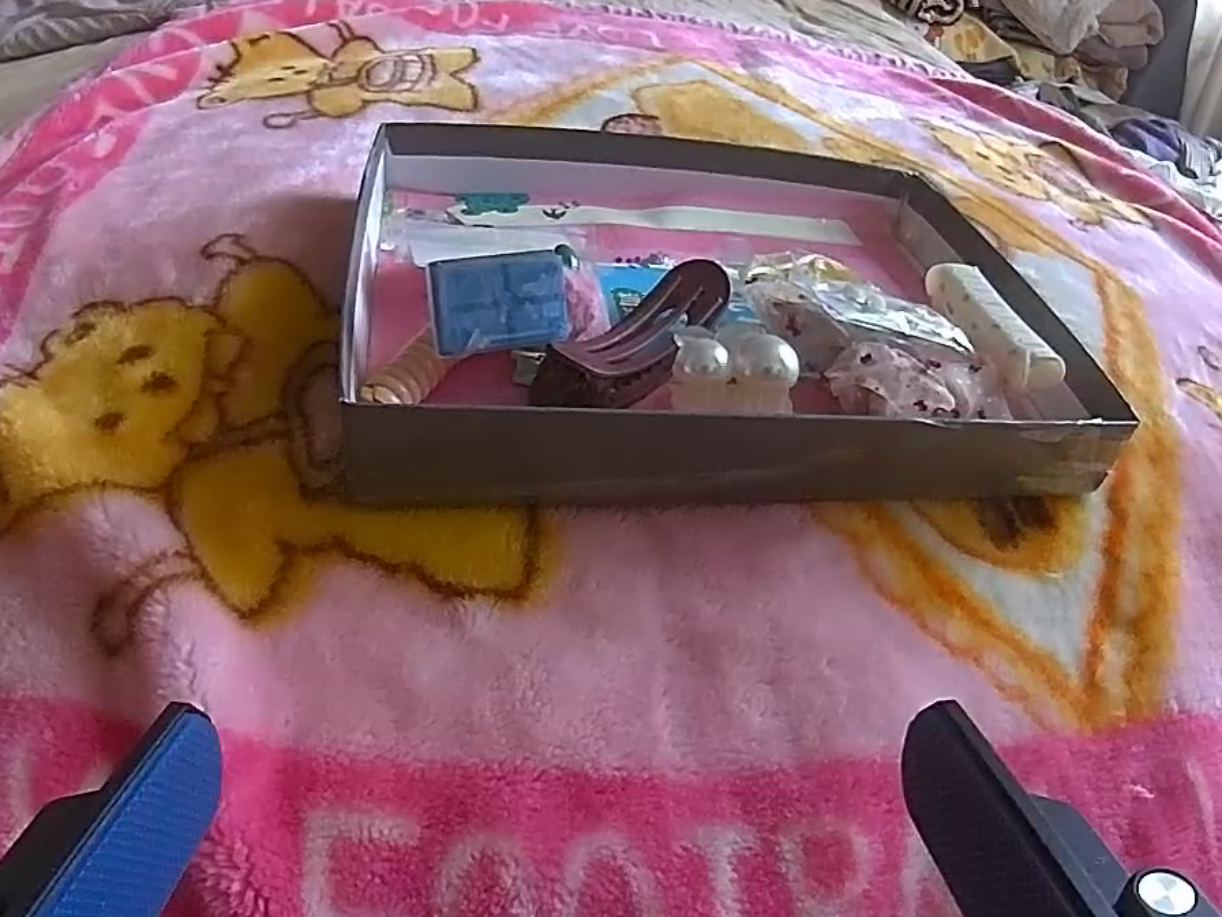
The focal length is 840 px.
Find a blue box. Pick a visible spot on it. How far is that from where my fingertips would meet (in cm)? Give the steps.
Where the fingertips would meet: at (554, 705), depth ≈ 13.1 cm
Blue box: at (497, 304), depth ≈ 26.8 cm
Forward = object depth - fingertip depth = 26.8 - 13.1 = 13.7 cm
Right of the fingertips ≈ -1.9 cm
Down from the fingertips ≈ -9.3 cm
Straight-line distance = sqrt(forward^2 + right^2 + down^2) = sqrt(13.7^2 + (-1.9)^2 + (-9.3)^2) = 16.7 cm
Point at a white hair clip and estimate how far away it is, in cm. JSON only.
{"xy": [994, 319], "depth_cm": 31.7}
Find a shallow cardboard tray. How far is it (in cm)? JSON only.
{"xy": [737, 455], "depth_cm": 25.7}
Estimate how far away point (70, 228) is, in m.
0.353
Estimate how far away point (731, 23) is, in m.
0.803
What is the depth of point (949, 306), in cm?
33.7
